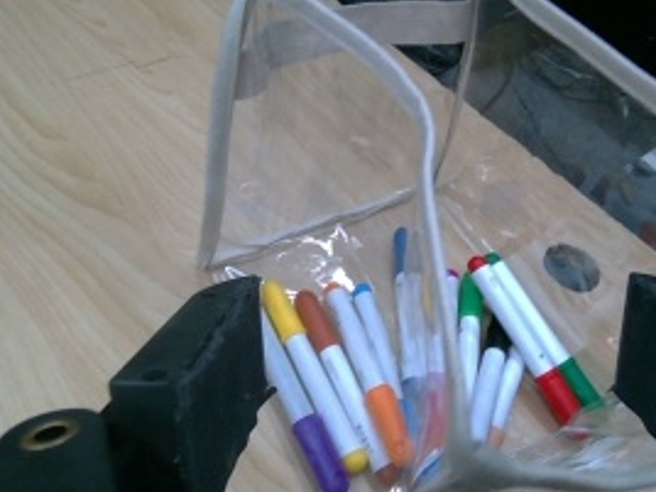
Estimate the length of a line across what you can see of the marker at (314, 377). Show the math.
Physical span ≈ 13.2 cm
Opposite edges: (267, 283), (361, 471)
Span in the image = sqrt((361 - 267)^2 + (471 - 283)^2) = 210 px
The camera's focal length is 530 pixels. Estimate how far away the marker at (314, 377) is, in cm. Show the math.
Distance = focal length * physical span / span in the image = 530 * 13.2 / 210 = 33.3 cm
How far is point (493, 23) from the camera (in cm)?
32.1
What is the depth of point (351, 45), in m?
0.21
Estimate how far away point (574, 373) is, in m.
0.35
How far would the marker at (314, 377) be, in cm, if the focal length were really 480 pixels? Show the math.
Distance = focal length * physical span / span in the image = 480 * 13.2 / 210 = 30.2 cm
